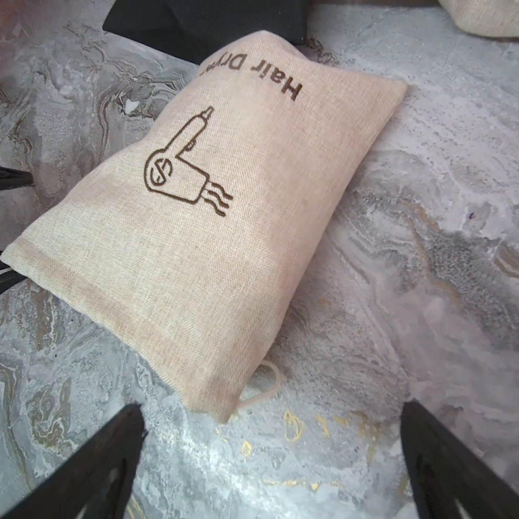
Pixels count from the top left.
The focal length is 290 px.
TCP delta to the beige pouch @ (176, 245): 5 cm left; 2 cm up; 9 cm forward
